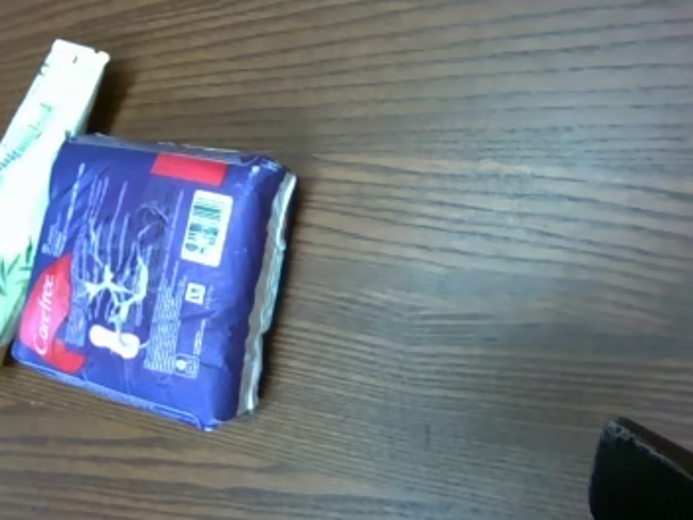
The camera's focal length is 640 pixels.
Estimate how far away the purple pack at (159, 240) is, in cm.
30.8
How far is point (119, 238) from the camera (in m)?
0.310
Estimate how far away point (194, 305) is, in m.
0.295
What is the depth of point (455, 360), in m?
0.307
